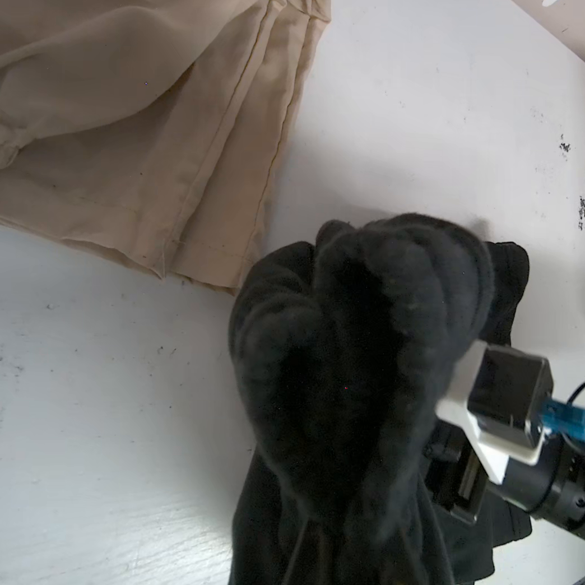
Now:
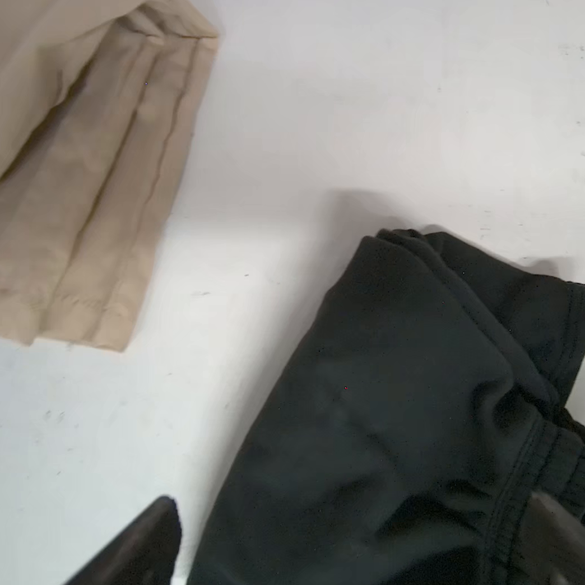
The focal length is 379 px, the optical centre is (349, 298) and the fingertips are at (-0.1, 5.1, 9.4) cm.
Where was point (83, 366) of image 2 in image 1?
[197, 305]
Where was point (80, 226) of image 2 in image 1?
[213, 167]
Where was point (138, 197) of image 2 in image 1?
[267, 153]
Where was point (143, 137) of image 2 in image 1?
[265, 95]
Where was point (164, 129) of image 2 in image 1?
[287, 95]
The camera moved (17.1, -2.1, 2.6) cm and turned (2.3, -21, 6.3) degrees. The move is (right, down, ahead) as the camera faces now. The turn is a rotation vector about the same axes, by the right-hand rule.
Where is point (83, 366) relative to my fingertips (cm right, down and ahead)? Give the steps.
In image 1: (197, 305)
Lens distortion: small
Corrected for the turn = (197, 305) rotated by (-2.3, 21, -6.3) degrees = (345, 327)
Parallax in x = 345 - 83 = 262 px
Pixels from centre = 345 - 349 = -4 px
Depth = (focal length × move right - pixels from centre × move ahead) / parallax = (379 × 17.1 - (-4) × 2.6) / 262 = (6480.9 - (-10.4)) / 262 = 6491.3 / 262 = 24.8 cm
Right of the camera ≈ -17.4 cm
Down from the camera ≈ 4.2 cm
From the fingertips = (right, down, depth) - fingertips = (-17.4, 4.2, 24.8) - (-0.1, 5.1, 9.4) = (-17.3, -0.9, 15.4) cm
Is that point where the fingertips would close? no
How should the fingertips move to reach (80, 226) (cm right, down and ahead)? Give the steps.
In image 1: (213, 167)
Lens distortion: small
Corrected for the turn = (213, 167) rotated by (-2.3, 21, -6.3) degrees = (346, 199)
Parallax in x = 346 - 80 = 266 px
Pixels from centre = 346 - 349 = -3 px
Depth = (focal length × move right - pixels from centre × move ahead) / parallax = (379 × 17.1 - (-3) × 2.6) / 266 = (6480.9 - (-7.8)) / 266 = 6488.7 / 266 = 24.4 cm
Right of the camera ≈ -17.4 cm
Down from the camera ≈ -4.3 cm
From the fingertips = (right, down, depth) - fingertips = (-17.4, -4.3, 24.4) - (-0.1, 5.1, 9.4) = (-17.3, -9.4, 15.0) cm
Is that point where the fingertips would close? no
